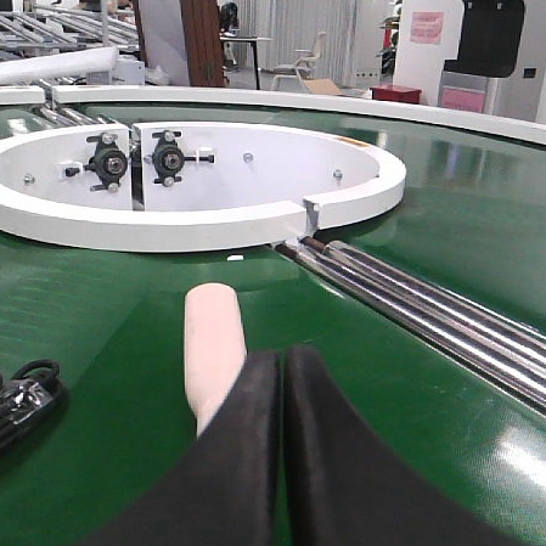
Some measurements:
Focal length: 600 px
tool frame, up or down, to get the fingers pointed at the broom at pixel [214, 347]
down
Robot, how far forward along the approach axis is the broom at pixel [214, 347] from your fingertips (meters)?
0.215 m
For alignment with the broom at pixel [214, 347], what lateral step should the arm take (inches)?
1.5 in left
